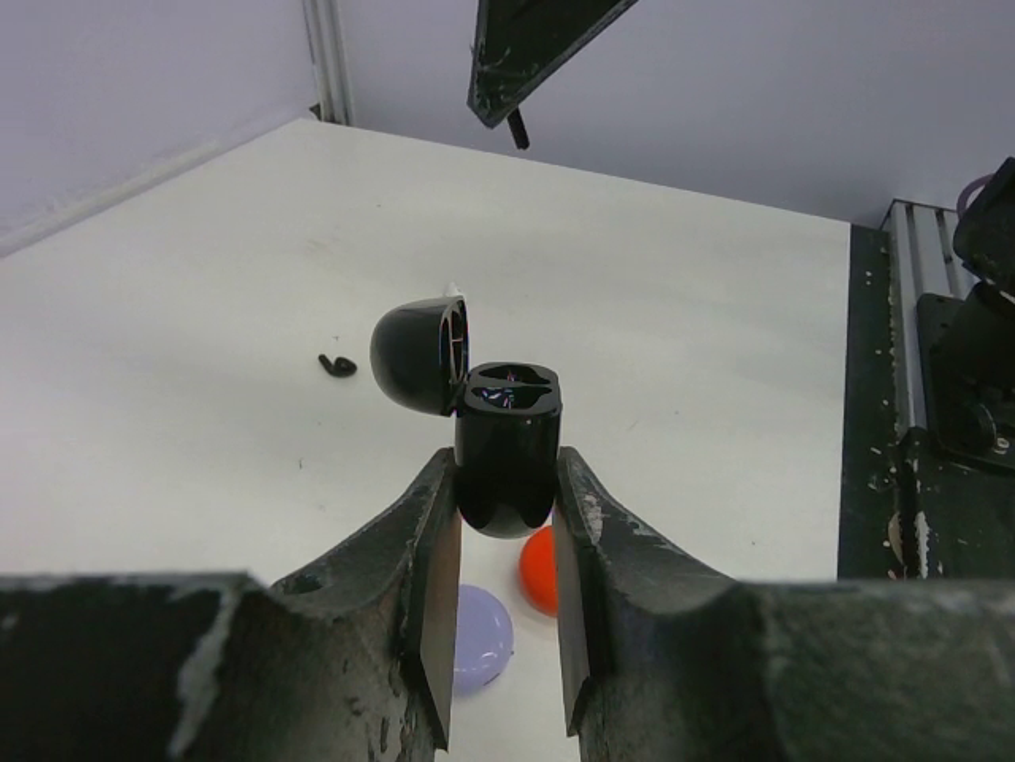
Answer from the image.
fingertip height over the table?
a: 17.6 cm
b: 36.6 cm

a

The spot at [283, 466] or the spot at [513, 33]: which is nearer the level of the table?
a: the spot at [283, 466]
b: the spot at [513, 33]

a

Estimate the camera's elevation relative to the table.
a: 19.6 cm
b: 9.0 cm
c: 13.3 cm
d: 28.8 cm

d

